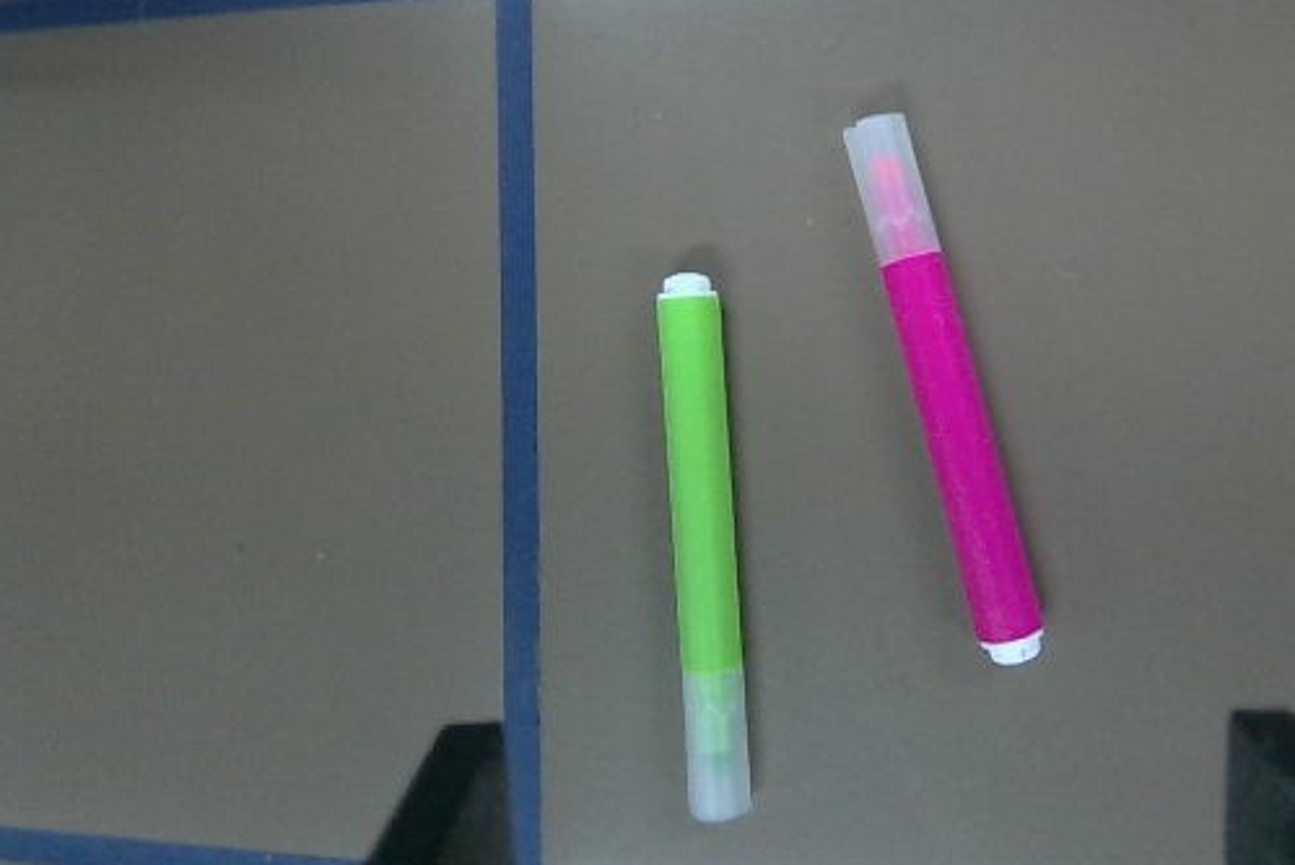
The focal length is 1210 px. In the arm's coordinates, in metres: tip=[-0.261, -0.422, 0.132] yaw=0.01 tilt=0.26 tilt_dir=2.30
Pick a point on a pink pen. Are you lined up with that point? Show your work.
Pink pen: at (1000, 585)
Spot straight below the gripper: (923, 596)
Offset right in the picture ≈ 0.019 m
Offset up in the picture ≈ 0.005 m
Picture right, in the arm's axes = (cos(yaw), sin(yaw)) = (cos(0.01), sin(0.01)) = (1.000, 0.010)
Picture up, in the arm's axes = (-sin(yaw), cos(yaw)) = (-0.010, 1.000)
Move = offset right * picture right + offset up * picture up = 0.019 * (1.000, 0.010) + 0.005 * (-0.010, 1.000) = (0.019, 0.005) m
Target = tip + move = (-0.261, -0.422) + (0.019, 0.005) = (-0.242, -0.417) m
Length of the move = sqrt(0.019^2 + 0.005^2) = 0.01965 m
Lined up (within 0.02 m)? 0.01965 < 0.02, so yes
